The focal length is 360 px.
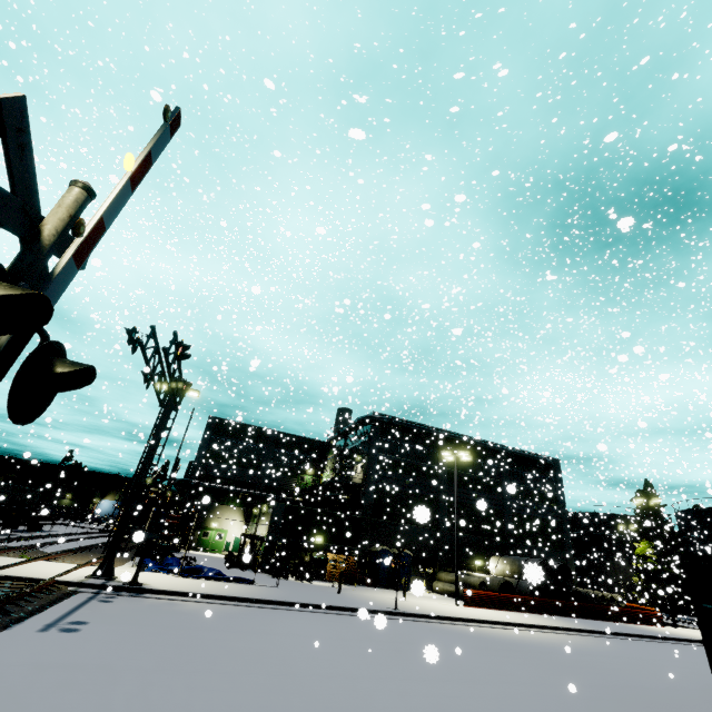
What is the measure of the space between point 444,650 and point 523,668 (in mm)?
2537

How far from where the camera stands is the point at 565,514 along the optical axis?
40344 millimetres

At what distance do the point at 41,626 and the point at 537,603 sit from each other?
2831cm

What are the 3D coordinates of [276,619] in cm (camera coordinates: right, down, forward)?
(-304, 1006, 1362)

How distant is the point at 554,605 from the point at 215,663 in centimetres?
2676

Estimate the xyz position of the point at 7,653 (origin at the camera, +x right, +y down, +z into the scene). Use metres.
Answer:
(-7.10, 6.06, 7.25)

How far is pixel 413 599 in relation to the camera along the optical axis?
24.8 meters

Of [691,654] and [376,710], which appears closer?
[376,710]

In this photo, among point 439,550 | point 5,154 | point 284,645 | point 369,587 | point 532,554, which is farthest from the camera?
point 532,554

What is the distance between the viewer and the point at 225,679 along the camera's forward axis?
7.53 m

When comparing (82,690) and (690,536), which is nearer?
(82,690)

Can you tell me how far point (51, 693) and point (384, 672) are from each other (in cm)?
726

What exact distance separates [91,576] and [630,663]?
2265cm

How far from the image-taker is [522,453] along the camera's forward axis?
39.7 meters

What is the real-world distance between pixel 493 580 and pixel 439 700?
25203 millimetres

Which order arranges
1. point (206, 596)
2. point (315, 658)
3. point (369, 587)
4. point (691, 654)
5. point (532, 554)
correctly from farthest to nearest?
point (532, 554) → point (369, 587) → point (691, 654) → point (206, 596) → point (315, 658)

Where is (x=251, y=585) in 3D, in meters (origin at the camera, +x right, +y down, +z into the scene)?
(-5.60, 12.37, 19.17)

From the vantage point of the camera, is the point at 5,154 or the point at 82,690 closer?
the point at 5,154

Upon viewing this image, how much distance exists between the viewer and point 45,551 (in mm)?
21609

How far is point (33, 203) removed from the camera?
2.96m

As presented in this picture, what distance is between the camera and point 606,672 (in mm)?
12711

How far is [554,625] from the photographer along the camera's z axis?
20219mm

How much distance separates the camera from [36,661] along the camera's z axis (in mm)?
7094
